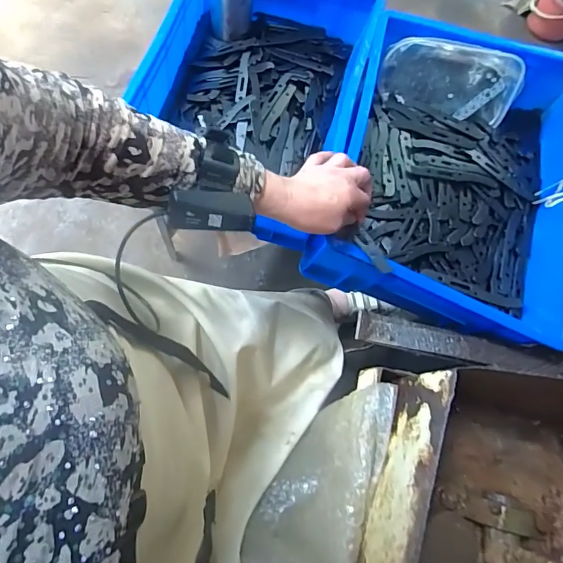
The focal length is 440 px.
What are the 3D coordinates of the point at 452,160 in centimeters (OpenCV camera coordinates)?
(24.6, -18.0, 65.2)

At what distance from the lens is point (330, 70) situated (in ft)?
2.319

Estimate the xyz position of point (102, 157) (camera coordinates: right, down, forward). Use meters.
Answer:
(-0.137, -0.095, 0.312)

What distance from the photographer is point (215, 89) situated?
67.3cm

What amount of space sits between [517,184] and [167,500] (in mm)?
599

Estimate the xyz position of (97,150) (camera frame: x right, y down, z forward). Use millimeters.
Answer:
(-138, -98, 306)

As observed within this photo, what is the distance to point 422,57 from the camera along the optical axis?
2.160 ft

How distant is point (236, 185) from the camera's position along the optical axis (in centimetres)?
38.5

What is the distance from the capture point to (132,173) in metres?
0.332

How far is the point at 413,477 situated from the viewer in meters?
0.419

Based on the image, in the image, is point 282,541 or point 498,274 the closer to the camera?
point 282,541

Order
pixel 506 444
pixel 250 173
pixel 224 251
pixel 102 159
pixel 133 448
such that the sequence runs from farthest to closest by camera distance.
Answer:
pixel 224 251 > pixel 506 444 > pixel 250 173 > pixel 102 159 > pixel 133 448

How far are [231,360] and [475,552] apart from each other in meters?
0.336

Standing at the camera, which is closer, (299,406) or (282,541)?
(282,541)

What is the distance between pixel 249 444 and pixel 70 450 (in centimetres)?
45.8

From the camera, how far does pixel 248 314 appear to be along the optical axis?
53.8cm

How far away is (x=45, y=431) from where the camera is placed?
0.542 ft

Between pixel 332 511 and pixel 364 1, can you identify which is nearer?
pixel 332 511

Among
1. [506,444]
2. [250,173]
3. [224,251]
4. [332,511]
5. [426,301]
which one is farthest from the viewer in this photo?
[224,251]

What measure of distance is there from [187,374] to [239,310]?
0.116m

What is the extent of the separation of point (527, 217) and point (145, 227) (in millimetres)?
990

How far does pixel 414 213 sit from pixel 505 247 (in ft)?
0.416

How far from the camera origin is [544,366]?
0.566 m
